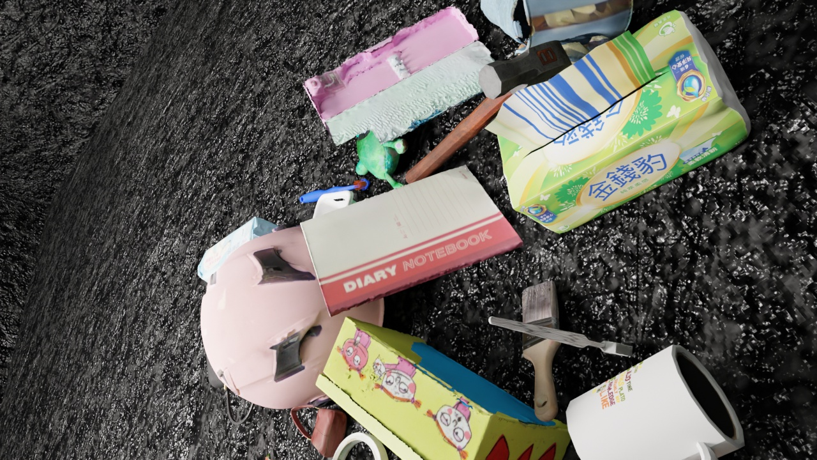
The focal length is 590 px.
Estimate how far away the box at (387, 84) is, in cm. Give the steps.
Opposite edges: (324, 125), (481, 42)
Physical span across the line of sight ≈ 22.6 cm
Span in the image = √((481 - 324)² + (125 - 42)²) = 178 px
Distance = focal length × physical span / span in the image = 590 × 22.6 / 178 = 74.9 cm
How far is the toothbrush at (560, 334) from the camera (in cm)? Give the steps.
Opposite edges: (488, 320), (632, 351)
Physical span across the line of sight ≈ 10.6 cm
Span in the image = √((632 - 488)² + (351 - 320)²) = 147 px
Distance = focal length × physical span / span in the image = 590 × 10.6 / 147 = 42.5 cm
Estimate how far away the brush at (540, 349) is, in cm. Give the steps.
Opposite edges: (541, 283), (541, 420)
Physical span across the line of sight ≈ 12.0 cm
Span in the image = 420 - 283 = 137 px
Distance = focal length × physical span / span in the image = 590 × 12.0 / 137 = 51.7 cm
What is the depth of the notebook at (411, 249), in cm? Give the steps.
Opposite edges: (315, 273), (497, 206)
Physical span across the line of sight ≈ 21.1 cm
Span in the image = √((497 - 315)² + (273 - 206)²) = 194 px
Distance = focal length × physical span / span in the image = 590 × 21.1 / 194 = 64.2 cm
